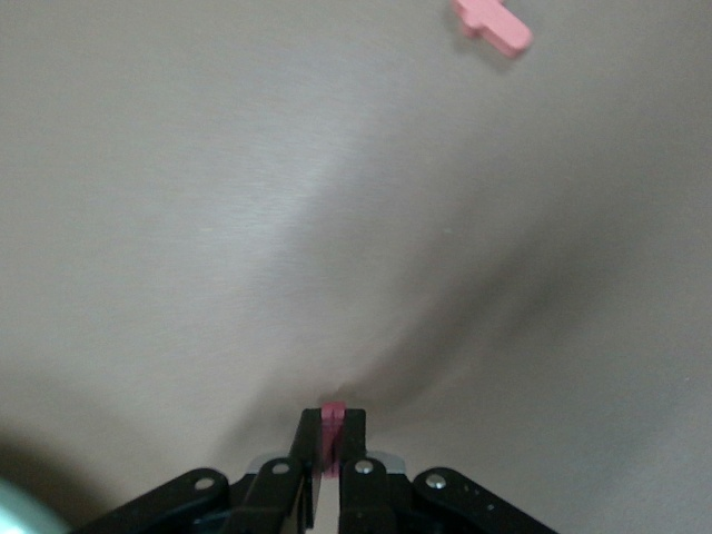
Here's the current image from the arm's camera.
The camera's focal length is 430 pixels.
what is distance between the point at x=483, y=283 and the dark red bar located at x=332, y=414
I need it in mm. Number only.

75

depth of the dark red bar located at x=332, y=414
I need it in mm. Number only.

160

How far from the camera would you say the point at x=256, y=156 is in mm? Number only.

163

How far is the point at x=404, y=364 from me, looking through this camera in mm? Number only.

169

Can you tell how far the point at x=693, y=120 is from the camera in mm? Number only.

156

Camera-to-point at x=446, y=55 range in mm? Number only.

156

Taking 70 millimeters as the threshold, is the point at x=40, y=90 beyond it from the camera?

yes

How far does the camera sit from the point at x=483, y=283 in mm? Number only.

165

